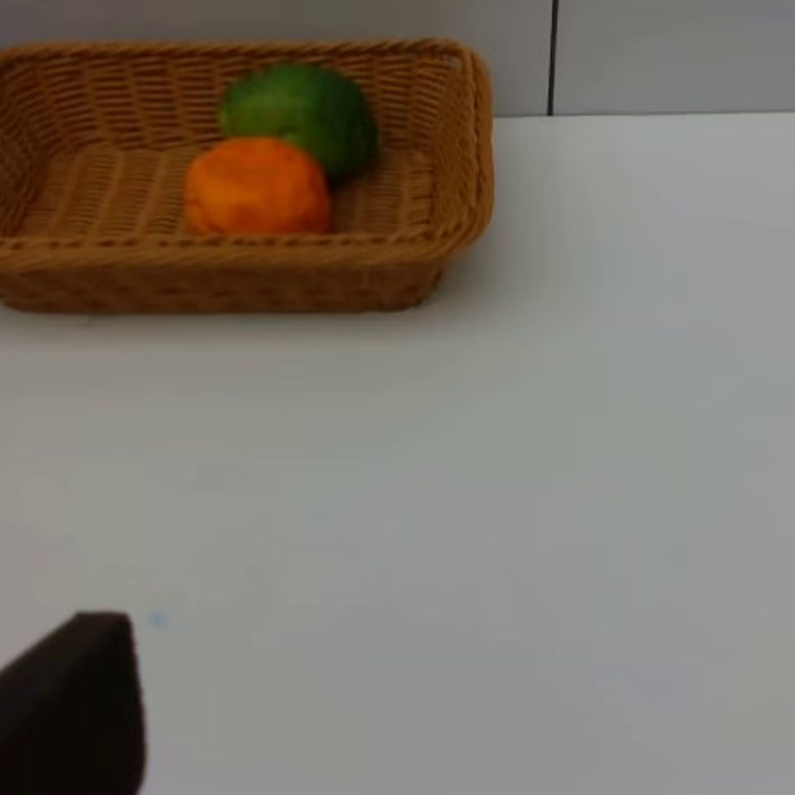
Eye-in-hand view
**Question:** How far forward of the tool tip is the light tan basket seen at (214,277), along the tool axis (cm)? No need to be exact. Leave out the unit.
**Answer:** 41

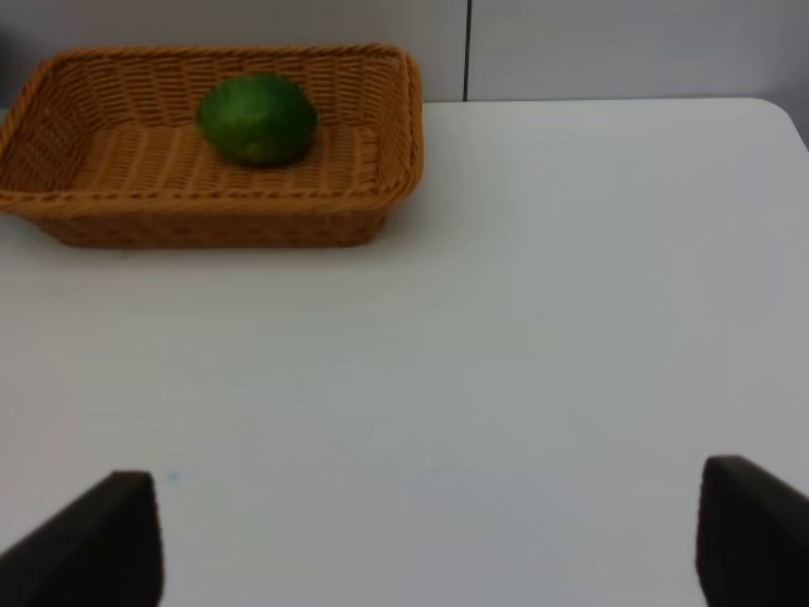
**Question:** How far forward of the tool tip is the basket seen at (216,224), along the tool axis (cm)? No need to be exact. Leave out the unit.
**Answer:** 41

